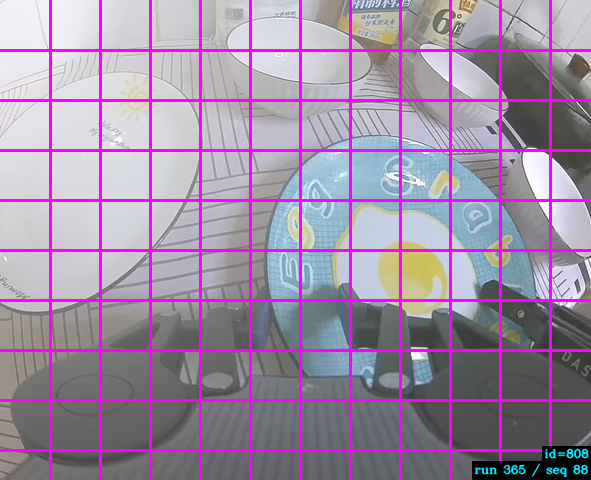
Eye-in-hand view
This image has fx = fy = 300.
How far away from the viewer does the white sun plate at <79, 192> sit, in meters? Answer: 0.164 m
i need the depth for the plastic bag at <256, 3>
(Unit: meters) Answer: 0.234 m
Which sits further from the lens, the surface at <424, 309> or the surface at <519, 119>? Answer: the surface at <519, 119>
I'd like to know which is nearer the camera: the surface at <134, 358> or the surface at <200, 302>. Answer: the surface at <134, 358>
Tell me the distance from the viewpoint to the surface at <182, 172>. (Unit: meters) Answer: 0.167 m
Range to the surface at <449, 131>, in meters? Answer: 0.284 m
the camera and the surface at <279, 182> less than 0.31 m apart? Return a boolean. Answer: true
